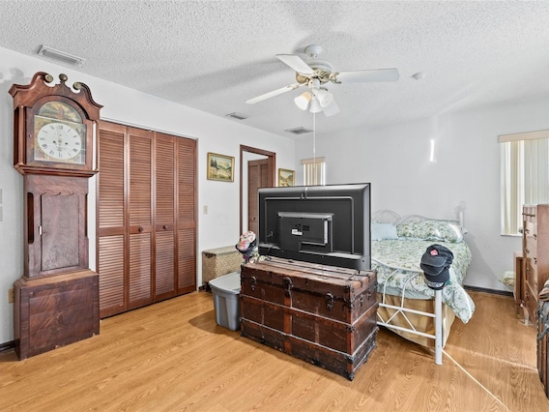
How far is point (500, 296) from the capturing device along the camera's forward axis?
382 cm

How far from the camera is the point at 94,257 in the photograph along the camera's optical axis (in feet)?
10.0

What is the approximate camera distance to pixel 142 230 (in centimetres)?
346

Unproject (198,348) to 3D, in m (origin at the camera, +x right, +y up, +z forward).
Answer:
(-0.62, -1.17, 2.47)

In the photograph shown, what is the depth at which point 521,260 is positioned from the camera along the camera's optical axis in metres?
3.17

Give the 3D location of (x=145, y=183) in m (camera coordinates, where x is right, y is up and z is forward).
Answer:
(-1.50, 0.26, 3.50)

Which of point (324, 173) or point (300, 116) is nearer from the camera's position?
point (300, 116)

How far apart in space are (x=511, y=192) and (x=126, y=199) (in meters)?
4.65

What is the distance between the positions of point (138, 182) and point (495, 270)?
4581 millimetres

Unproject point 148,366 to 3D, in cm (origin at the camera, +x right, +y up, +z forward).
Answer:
(-93, -118, 221)

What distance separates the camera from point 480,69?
2781mm

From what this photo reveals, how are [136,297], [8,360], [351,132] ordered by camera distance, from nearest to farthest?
[8,360], [136,297], [351,132]

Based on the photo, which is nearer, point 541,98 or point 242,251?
point 242,251

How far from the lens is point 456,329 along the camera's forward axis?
9.26 feet

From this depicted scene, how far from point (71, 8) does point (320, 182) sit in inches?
171

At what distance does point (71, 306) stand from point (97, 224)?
0.88 m

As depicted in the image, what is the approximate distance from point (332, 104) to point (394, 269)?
4.98ft

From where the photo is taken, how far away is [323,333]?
7.03 feet

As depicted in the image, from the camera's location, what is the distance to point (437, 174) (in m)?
4.34

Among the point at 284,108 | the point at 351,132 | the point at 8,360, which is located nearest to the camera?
the point at 8,360

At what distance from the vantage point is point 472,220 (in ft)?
13.3

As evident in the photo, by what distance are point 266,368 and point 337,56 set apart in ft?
8.31
